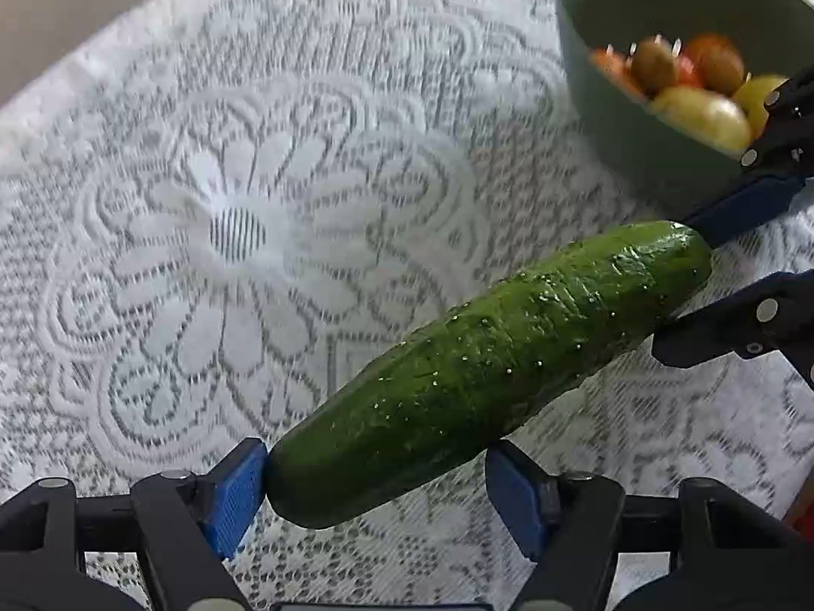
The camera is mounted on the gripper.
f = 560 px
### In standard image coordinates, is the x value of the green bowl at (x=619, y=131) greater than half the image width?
Yes.

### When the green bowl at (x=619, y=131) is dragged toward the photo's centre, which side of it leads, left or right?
Left.

